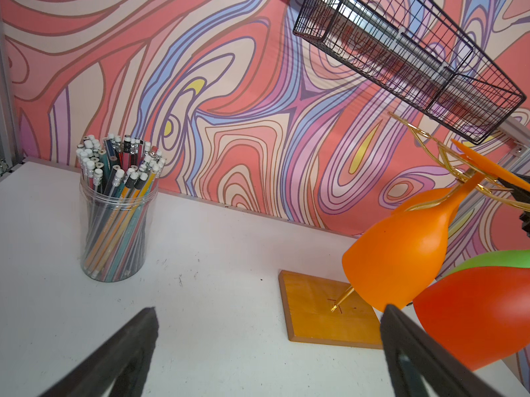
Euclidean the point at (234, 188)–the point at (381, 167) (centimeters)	42.3
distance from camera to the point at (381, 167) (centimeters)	63.9
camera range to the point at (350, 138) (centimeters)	57.2
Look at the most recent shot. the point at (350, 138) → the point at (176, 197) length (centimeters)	45.6
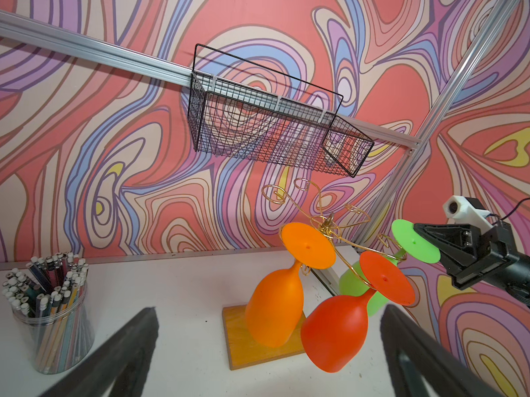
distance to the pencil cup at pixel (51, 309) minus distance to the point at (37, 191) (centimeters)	-15.0
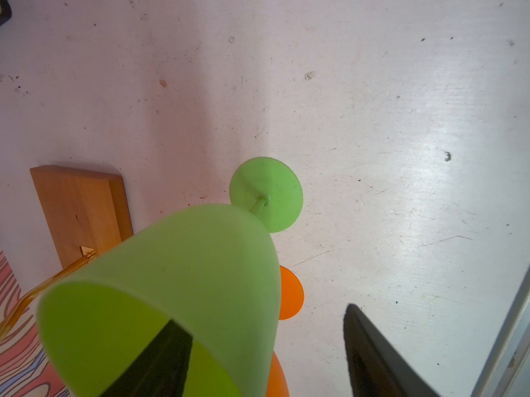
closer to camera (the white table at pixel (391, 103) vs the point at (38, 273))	white table at pixel (391, 103)
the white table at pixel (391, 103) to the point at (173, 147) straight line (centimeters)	20.1
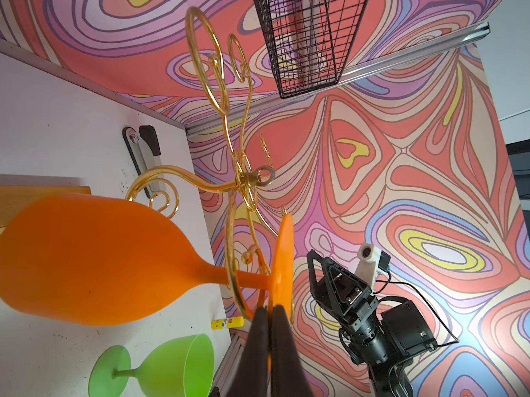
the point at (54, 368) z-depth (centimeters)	29.8
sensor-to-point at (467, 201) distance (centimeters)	65.7
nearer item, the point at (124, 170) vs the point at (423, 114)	point at (124, 170)
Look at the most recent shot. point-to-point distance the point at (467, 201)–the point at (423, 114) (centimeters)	27.5
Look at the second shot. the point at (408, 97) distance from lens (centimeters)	69.0
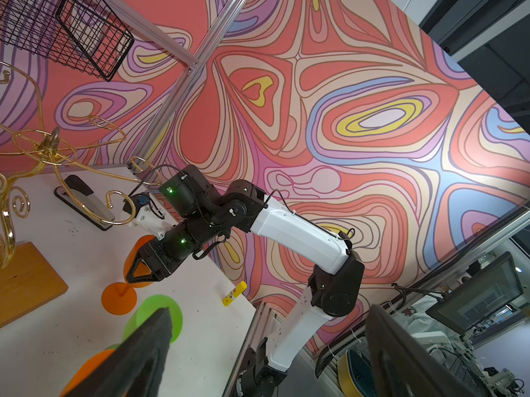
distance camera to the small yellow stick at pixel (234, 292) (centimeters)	70.9
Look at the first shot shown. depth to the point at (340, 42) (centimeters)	44.5
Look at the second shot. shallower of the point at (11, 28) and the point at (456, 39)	point at (11, 28)
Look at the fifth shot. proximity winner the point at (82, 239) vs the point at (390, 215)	point at (82, 239)
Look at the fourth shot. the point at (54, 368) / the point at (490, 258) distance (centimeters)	100.4
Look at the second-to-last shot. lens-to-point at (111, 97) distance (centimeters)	49.7
